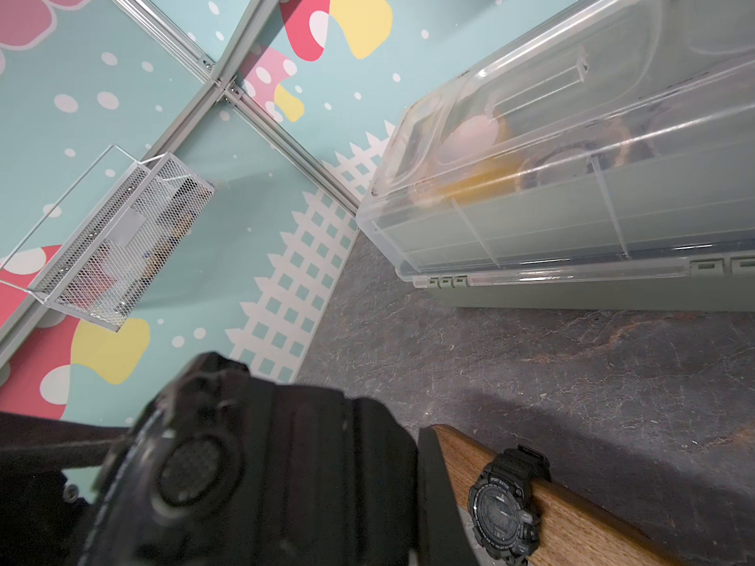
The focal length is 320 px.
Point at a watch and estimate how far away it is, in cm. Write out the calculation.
Location: (502, 510)
Edges: (468, 497), (537, 510)
Size in pixels = sqrt((537 - 468)**2 + (510 - 497)**2) = 70 px
Actual size ~ 5.2 cm
Distance from the camera = focal length * actual size / size in pixels = 320 * 5.2 / 70 = 23.8 cm
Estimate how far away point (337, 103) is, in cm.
67.1
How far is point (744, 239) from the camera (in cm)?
21.4
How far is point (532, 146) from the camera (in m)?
0.254
